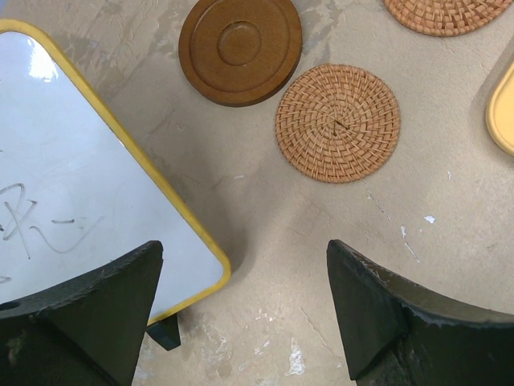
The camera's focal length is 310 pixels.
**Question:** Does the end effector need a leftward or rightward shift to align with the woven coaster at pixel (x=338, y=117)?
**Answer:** Right

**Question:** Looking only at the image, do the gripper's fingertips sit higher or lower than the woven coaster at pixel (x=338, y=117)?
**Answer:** Lower

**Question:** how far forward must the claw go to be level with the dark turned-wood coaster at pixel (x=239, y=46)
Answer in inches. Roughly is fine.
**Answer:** 8 in

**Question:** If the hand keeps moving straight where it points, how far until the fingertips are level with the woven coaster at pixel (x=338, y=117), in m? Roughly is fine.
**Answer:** 0.14 m

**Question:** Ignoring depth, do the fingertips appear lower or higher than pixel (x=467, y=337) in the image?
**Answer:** Higher

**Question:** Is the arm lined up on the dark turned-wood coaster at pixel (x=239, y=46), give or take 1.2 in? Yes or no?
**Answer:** Yes

